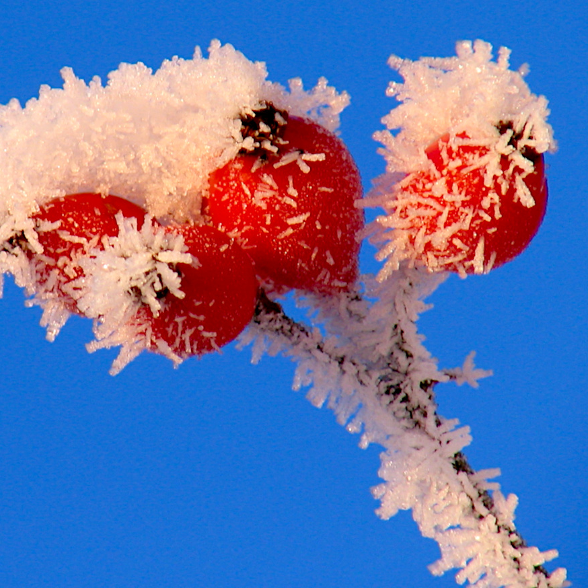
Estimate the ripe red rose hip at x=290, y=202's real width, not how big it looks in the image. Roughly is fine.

1cm

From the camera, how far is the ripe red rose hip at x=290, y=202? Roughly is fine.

7cm

